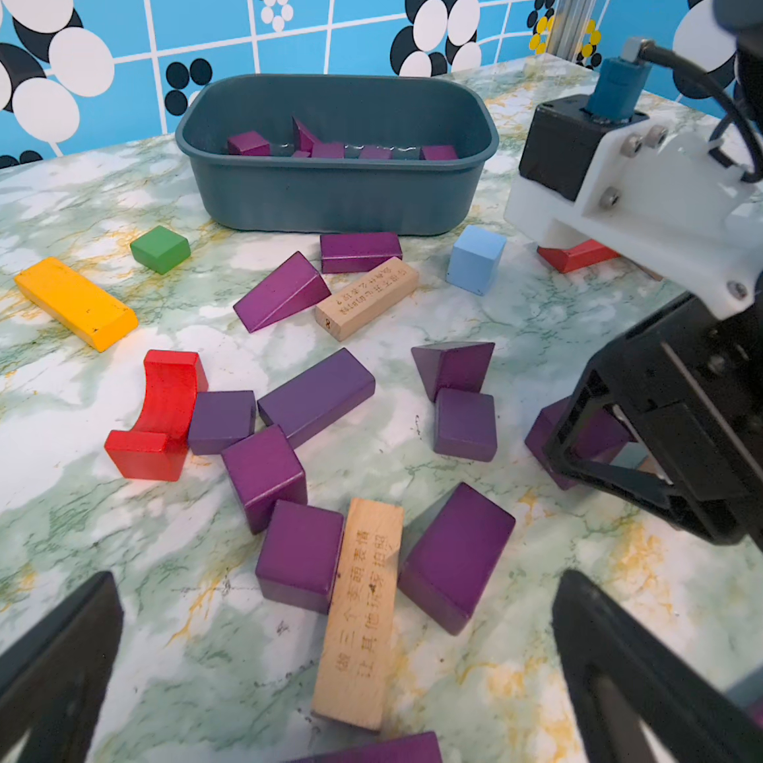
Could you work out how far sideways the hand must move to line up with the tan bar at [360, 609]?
right: 13 mm

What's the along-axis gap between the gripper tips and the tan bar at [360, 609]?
~49 mm

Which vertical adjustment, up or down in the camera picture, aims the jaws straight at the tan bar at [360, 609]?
down

